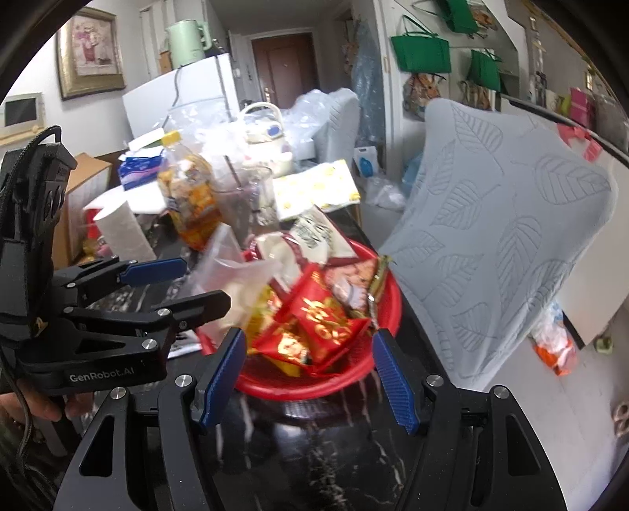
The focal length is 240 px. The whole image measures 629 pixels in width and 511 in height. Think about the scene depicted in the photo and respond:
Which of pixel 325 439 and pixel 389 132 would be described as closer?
pixel 325 439

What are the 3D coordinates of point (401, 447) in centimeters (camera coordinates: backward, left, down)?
(-14.5, -7.4, 14.3)

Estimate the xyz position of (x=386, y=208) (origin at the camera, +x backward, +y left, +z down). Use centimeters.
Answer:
(-167.4, -56.0, -44.2)

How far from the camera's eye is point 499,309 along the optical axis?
312 mm

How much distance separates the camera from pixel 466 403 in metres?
0.06

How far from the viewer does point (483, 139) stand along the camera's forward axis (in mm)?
326

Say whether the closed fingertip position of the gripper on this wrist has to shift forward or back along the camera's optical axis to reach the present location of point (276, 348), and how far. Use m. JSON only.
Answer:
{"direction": "forward", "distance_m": 0.041}

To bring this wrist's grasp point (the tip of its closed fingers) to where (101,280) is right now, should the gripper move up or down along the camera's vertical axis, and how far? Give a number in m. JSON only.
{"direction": "up", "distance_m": 0.028}

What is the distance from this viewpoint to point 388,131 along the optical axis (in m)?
1.61

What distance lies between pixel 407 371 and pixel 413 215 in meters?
0.51

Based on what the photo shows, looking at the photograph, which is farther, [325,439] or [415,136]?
[415,136]

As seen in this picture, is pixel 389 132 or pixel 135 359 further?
pixel 389 132

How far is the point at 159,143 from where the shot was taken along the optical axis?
0.56m

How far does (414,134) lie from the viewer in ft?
5.16

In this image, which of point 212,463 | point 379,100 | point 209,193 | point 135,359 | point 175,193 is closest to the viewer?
point 135,359

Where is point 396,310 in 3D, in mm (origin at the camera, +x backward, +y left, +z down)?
(-177, -68, 33)

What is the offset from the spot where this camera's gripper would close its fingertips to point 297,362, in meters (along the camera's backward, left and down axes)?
(-0.034, 0.010, 0.030)

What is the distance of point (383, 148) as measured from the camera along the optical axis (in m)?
1.77

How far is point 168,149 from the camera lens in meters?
0.28

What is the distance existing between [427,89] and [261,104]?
64.87 inches

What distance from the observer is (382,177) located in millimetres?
1816

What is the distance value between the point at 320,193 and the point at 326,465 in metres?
0.37

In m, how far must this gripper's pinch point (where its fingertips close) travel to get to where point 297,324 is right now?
0.04

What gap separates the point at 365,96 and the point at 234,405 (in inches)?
85.90

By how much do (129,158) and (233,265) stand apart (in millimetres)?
529

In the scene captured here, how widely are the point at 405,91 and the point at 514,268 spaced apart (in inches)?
69.68

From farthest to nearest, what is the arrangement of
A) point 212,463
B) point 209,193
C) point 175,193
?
point 209,193 > point 175,193 > point 212,463
